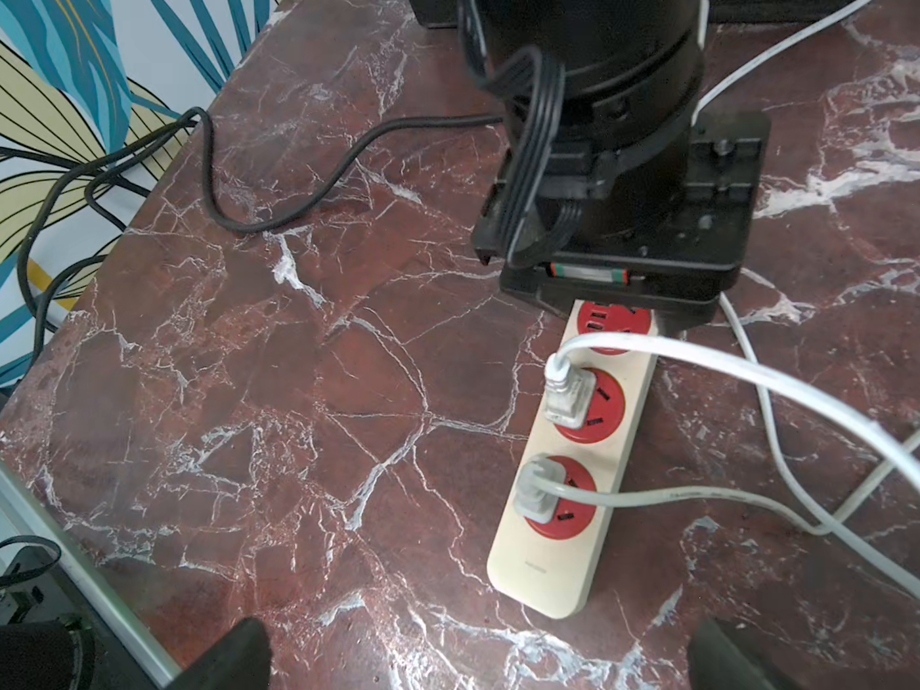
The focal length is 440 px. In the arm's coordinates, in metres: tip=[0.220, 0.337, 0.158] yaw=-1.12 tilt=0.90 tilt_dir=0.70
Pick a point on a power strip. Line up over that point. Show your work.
Power strip: pixel (542, 559)
Going straight down, the gripper lands at: (557, 614)
Gap right in the picture ~ -0.005 m
Gap up in the picture ~ 0.021 m
Picture right, in the arm's axes = (cos(yaw), sin(yaw)) = (cos(-1.12), sin(-1.12)) = (0.436, -0.900)
Picture up, in the arm's axes = (-sin(yaw), cos(yaw)) = (0.900, 0.436)
Move = gap right * picture right + gap up * picture up = -0.005 * (0.436, -0.900) + 0.021 * (0.900, 0.436) = (0.017, 0.014) m
Goal = tip + move = (0.220, 0.337) + (0.017, 0.014) = (0.237, 0.351) m
Length of the move = sqrt(0.017**2 + 0.014**2) = 0.022 m
Lined up before the move (within 0.02 m)? 0.022 >= 0.02, so no
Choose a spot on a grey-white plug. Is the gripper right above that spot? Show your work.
Grey-white plug: pixel (569, 381)
Going straight down, the gripper lands at: (557, 614)
Gap right in the picture ~ 0.014 m
Gap up in the picture ~ 0.091 m
Picture right, in the arm's axes = (cos(yaw), sin(yaw)) = (cos(-1.12), sin(-1.12)) = (0.436, -0.900)
Picture up, in the arm's axes = (-sin(yaw), cos(yaw)) = (0.900, 0.436)
Move = gap right * picture right + gap up * picture up = 0.014 * (0.436, -0.900) + 0.091 * (0.900, 0.436) = (0.088, 0.027) m
Goal = tip + move = (0.220, 0.337) + (0.088, 0.027) = (0.308, 0.364) m
Length of the move = sqrt(0.088**2 + 0.027**2) = 0.092 m
Lined up (within 0.02 m)? 0.092 >= 0.02, so no
